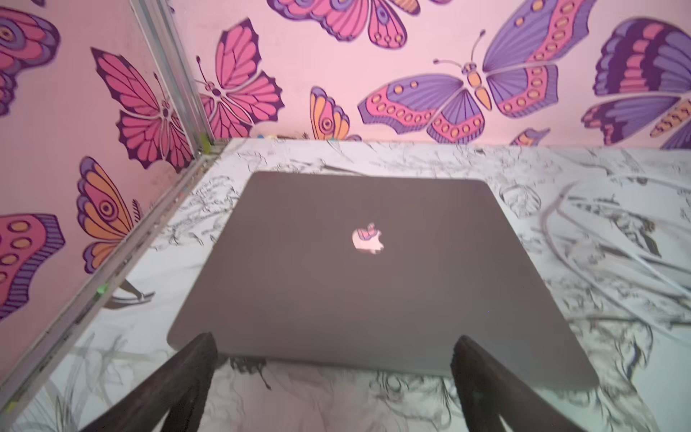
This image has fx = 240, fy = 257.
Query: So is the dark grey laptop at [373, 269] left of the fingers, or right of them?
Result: Right
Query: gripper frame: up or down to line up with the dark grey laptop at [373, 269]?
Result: Down
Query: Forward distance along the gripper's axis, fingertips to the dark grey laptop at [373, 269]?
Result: About 11.5 centimetres
